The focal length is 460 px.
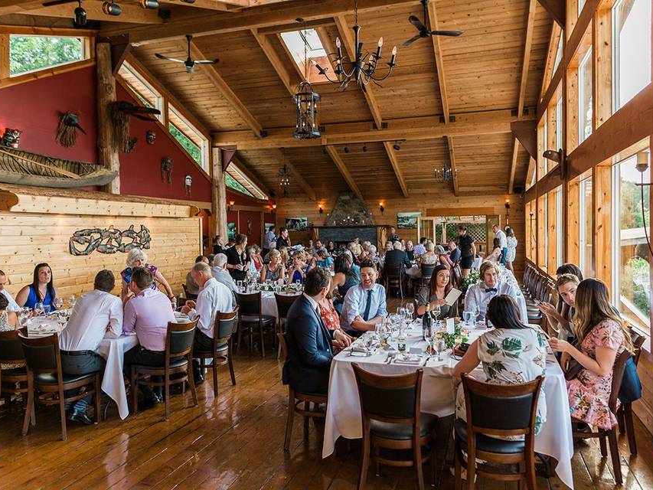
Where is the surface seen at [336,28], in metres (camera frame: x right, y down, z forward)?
(0.20, -4.35, 9.30)

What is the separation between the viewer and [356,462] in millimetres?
3179

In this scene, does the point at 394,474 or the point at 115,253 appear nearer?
the point at 394,474

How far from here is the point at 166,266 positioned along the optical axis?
10113mm

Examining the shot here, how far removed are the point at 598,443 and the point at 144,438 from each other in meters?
3.43

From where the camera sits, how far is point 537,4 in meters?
8.05

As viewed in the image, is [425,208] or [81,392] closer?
[81,392]

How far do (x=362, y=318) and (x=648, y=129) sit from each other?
2868 mm

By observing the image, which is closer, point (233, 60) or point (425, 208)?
point (233, 60)

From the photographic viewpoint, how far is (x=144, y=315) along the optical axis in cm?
399

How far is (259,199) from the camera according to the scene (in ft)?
57.3

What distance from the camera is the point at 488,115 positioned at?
36.7ft

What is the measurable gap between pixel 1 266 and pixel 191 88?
6.82m

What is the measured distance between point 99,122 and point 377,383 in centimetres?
917

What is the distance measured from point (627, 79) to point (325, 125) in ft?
28.7

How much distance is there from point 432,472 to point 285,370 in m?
1.21

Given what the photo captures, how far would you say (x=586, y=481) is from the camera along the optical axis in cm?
289

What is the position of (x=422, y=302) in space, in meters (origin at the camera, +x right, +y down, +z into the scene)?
(0.94, 0.56, 4.51)

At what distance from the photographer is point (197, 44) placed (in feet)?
33.2

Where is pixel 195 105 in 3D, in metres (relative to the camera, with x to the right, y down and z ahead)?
(-3.54, -3.78, 12.57)

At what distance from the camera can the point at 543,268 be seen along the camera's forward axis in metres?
10.5

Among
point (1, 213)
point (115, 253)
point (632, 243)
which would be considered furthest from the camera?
point (115, 253)

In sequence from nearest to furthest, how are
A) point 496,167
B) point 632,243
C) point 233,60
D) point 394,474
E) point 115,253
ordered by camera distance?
point 394,474, point 632,243, point 115,253, point 233,60, point 496,167
